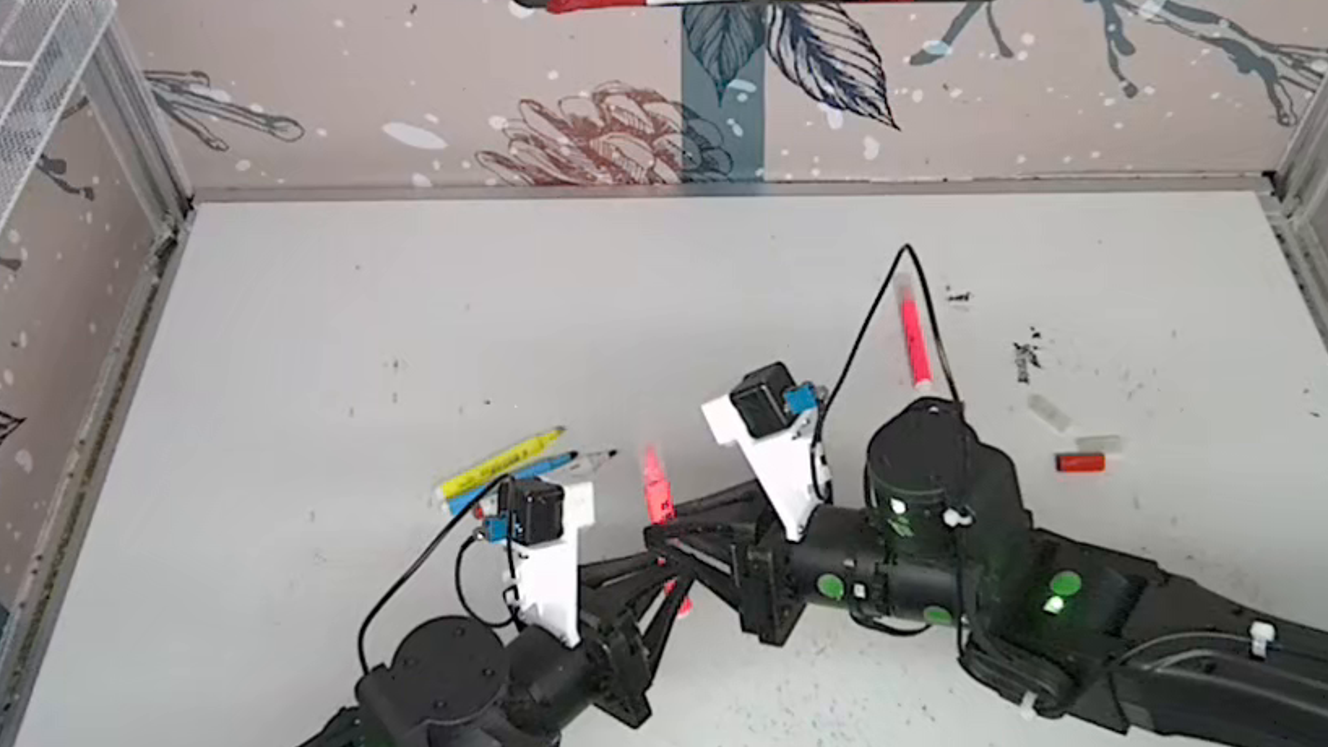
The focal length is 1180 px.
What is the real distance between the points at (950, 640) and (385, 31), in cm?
74.9
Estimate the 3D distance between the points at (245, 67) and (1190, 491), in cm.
95.9
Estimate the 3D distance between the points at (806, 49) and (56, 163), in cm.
70.9
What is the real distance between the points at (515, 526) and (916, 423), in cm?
22.1
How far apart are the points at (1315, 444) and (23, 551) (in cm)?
113.4
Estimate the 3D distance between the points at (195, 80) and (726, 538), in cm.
79.2
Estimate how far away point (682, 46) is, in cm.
115.7
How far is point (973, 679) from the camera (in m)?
0.592
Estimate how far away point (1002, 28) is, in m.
1.142
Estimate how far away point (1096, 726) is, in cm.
58.4
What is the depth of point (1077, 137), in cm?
123.3
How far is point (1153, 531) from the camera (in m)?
0.984
